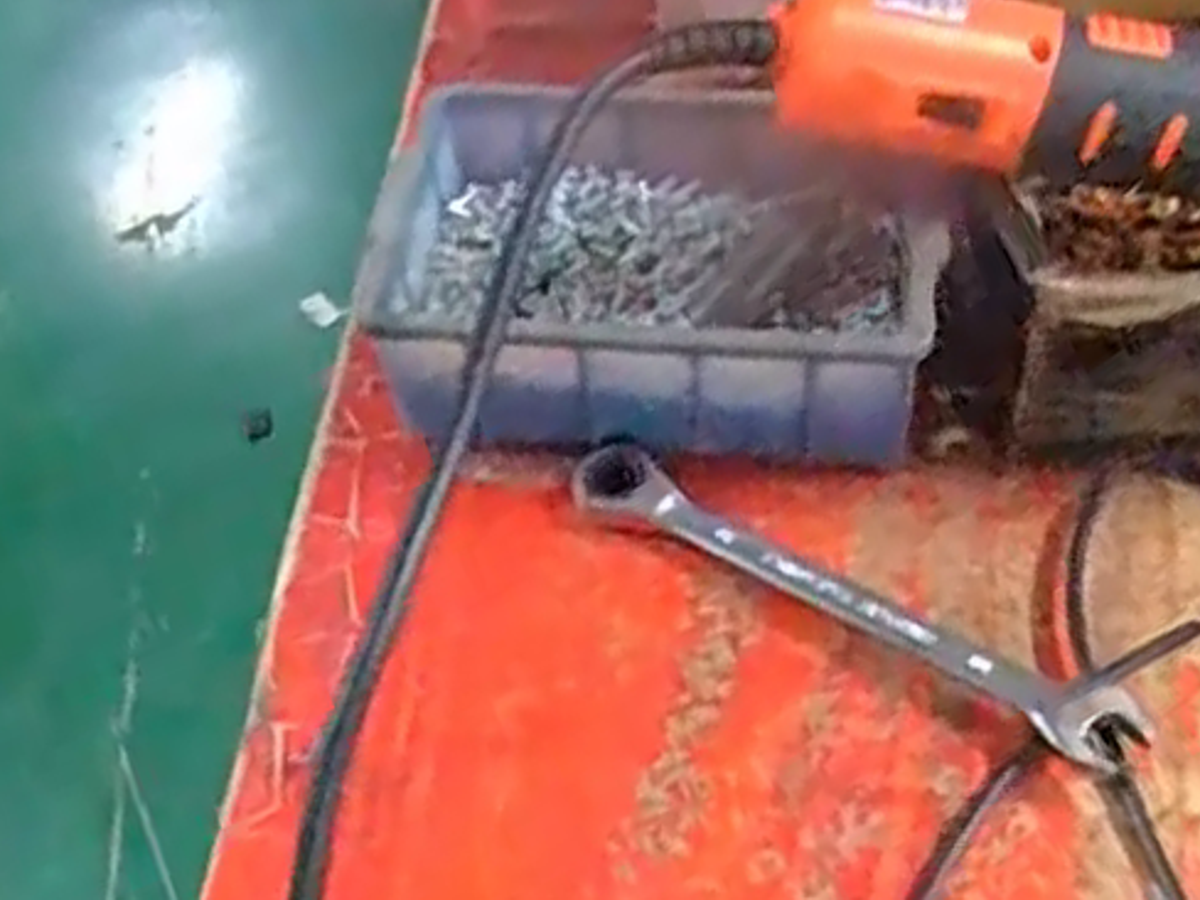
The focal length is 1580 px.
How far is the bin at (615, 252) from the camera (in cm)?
43.4
